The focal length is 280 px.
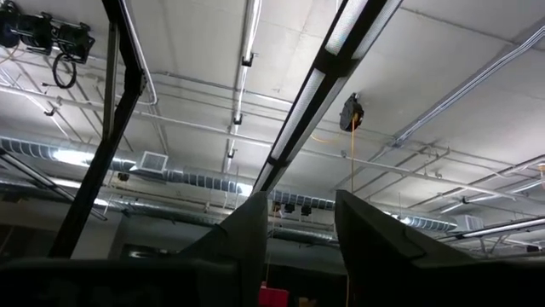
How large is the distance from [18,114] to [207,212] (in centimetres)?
311.5

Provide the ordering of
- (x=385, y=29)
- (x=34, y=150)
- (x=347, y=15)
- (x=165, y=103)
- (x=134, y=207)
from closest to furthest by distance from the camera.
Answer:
(x=347, y=15)
(x=385, y=29)
(x=165, y=103)
(x=34, y=150)
(x=134, y=207)

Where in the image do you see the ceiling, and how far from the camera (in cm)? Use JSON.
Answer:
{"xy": [299, 213], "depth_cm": 543.0}

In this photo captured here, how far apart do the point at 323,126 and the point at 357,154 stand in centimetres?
80.3

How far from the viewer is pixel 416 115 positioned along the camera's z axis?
2.946m

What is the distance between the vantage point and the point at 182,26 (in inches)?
89.16

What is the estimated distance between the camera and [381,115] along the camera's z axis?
3.018 m

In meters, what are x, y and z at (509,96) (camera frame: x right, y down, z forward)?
(2.210, -0.545, 2.555)

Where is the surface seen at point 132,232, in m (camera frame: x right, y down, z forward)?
(-2.766, 1.513, 5.371)

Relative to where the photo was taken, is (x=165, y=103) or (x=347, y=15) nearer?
(x=347, y=15)

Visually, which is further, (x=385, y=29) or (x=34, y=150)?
(x=34, y=150)

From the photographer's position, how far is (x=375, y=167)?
3749mm

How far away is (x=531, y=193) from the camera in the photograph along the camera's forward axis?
397.0cm

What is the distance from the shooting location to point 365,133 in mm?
3323

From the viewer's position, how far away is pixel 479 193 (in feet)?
13.869

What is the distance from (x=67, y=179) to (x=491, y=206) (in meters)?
6.955

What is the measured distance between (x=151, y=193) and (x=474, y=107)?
16.865 ft

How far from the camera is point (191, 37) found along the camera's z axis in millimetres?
2367
